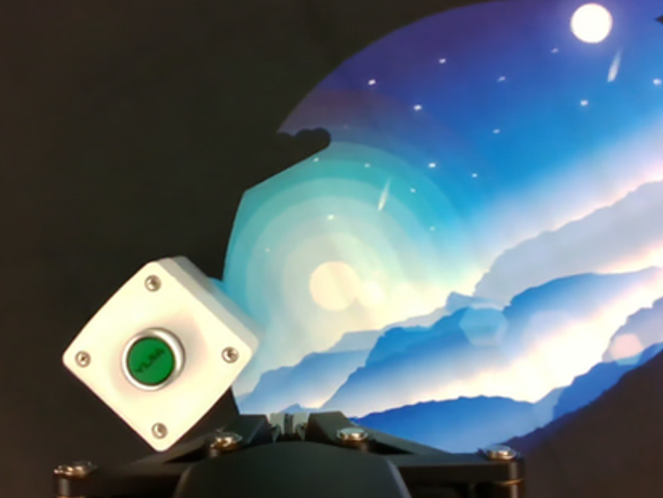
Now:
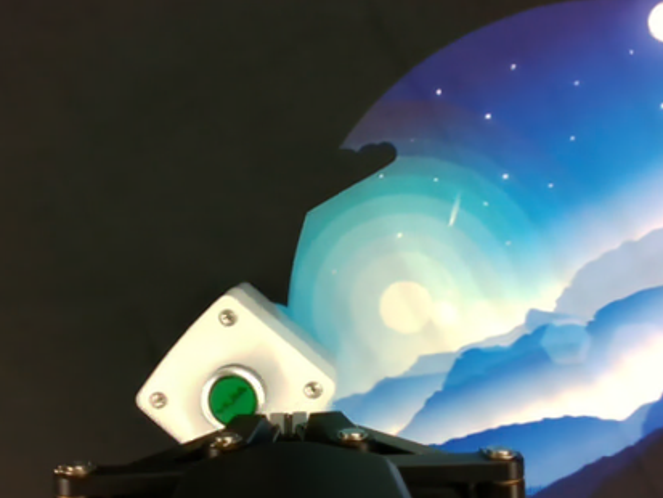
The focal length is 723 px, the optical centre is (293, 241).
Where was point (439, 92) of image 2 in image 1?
[371, 82]
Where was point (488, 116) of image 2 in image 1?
[418, 107]
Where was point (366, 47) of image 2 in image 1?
[305, 37]
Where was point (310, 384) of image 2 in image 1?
[227, 349]
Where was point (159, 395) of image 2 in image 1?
[84, 355]
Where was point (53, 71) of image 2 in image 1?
[8, 49]
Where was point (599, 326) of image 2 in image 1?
[516, 312]
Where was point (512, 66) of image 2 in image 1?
[441, 60]
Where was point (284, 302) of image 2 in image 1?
[219, 277]
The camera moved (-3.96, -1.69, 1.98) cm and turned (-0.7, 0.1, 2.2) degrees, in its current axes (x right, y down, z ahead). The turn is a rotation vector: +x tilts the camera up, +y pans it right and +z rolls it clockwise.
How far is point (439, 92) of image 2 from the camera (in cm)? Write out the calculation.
Match in image 1: (371, 82)
Lens distortion: small
Corrected for the turn = (371, 82) rotated by (0.7, -0.1, -2.2) degrees = (364, 70)
Parallax in x = 364 - 439 = -75 px
Pixels from centre = 364 - 293 = 71 px
Depth = (focal length · move right - pixels from centre · move ahead) / parallax = (723 · (-3.96) - 71 · 1.98) / (-75) = (-2863.08 - 140.58) / (-75) = -3003.66 / (-75) = 40.0 cm
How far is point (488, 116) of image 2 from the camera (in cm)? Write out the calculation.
Match in image 1: (418, 107)
Lens distortion: small
Corrected for the turn = (418, 107) rotated by (0.7, -0.1, -2.2) degrees = (412, 93)
Parallax in x = 412 - 488 = -76 px
Pixels from centre = 412 - 293 = 119 px
Depth = (focal length · move right - pixels from centre · move ahead) / parallax = (723 · (-3.96) - 119 · 1.98) / (-76) = (-2863.08 - 235.62) / (-76) = -3098.7 / (-76) = 40.8 cm
